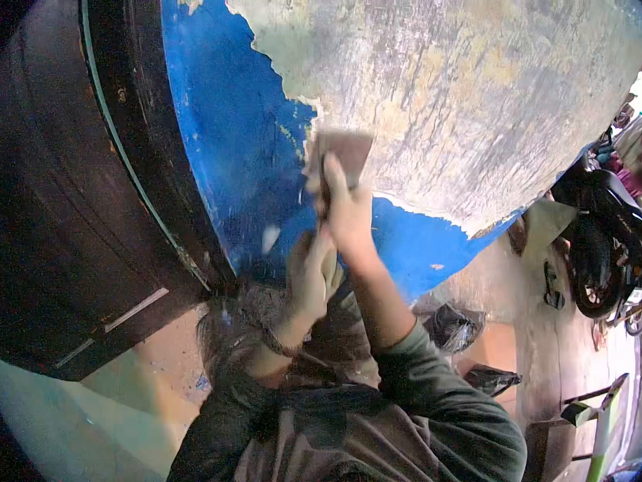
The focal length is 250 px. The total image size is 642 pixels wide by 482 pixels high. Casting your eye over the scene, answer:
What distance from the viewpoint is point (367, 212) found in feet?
0.955

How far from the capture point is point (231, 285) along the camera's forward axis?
565mm

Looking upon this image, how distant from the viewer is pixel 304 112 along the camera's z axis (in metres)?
0.280

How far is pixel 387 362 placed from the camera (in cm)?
32.8

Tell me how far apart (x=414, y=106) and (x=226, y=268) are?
1.731 feet

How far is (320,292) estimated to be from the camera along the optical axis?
0.300 meters

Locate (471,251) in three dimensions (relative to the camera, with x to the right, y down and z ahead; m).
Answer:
(0.324, 0.024, 0.463)

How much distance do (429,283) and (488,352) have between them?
1.840 ft

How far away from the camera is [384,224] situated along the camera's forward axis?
1.446 feet

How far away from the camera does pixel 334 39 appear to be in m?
0.193

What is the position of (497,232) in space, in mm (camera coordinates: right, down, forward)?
(335, -14, 384)

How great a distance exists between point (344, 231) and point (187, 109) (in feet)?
0.881

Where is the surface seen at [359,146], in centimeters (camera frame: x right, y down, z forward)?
(4.6, -11.6, 28.6)

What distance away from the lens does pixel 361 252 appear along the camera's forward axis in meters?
0.284

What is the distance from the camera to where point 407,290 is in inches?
26.31

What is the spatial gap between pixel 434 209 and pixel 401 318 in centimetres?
19.1

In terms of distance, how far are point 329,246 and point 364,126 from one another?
0.156 m

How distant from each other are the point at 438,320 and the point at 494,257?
1.759ft
